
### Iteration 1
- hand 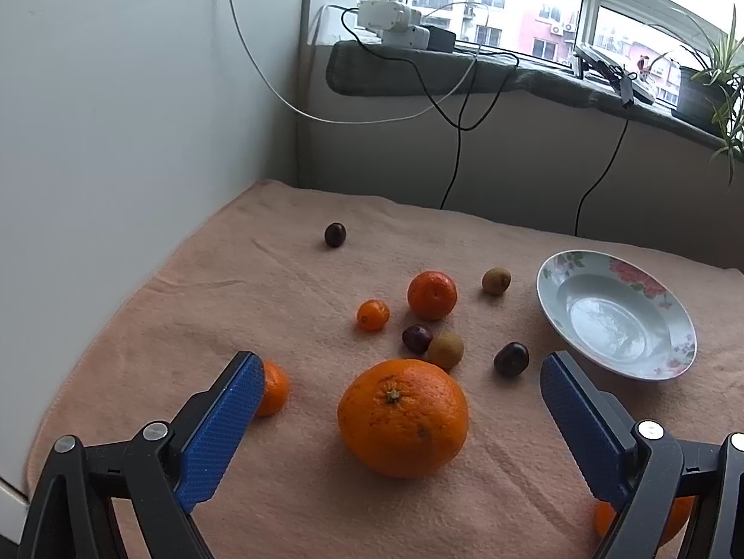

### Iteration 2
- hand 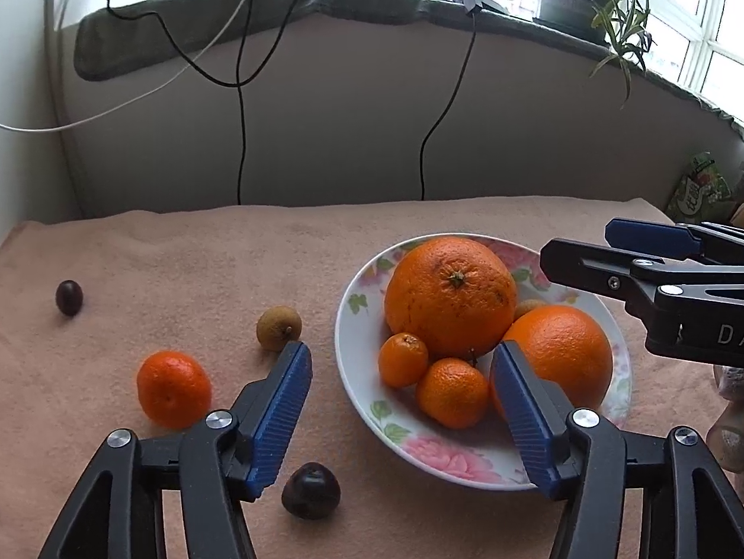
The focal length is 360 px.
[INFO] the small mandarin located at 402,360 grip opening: 2.5 cm
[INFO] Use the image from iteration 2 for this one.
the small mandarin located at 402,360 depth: 16.5 cm
